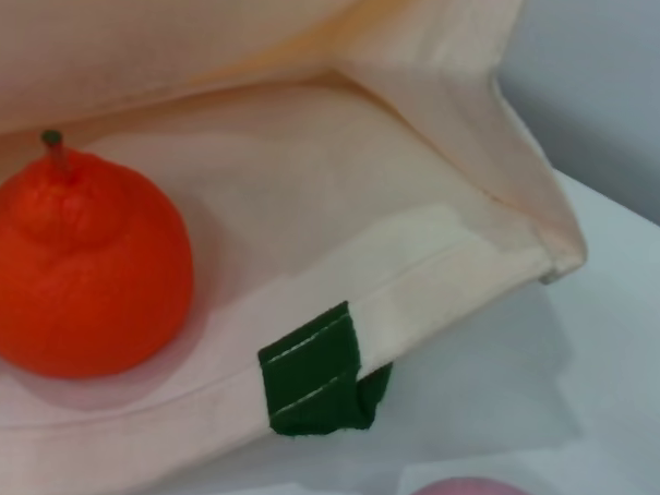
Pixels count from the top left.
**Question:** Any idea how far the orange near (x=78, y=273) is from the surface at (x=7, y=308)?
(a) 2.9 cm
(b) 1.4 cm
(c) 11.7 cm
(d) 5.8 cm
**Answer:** (a) 2.9 cm

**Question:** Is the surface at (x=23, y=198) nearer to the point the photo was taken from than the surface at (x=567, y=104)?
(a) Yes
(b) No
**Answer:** (a) Yes

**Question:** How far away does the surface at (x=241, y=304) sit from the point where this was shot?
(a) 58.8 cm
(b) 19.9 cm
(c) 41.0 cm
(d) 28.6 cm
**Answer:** (d) 28.6 cm

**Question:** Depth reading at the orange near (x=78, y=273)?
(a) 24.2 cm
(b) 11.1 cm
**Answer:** (a) 24.2 cm

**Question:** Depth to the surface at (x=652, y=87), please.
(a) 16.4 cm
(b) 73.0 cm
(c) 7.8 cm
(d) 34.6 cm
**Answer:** (d) 34.6 cm

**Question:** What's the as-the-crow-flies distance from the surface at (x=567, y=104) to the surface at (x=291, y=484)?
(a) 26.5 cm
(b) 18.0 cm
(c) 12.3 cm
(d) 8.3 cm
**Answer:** (a) 26.5 cm

